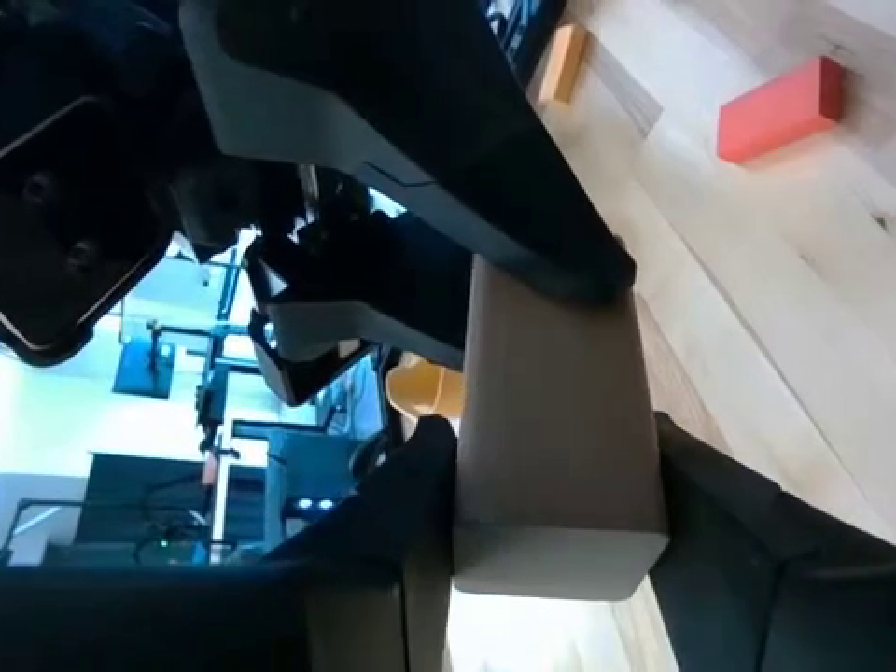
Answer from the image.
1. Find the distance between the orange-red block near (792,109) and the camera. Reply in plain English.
Looks like 28.3 centimeters.
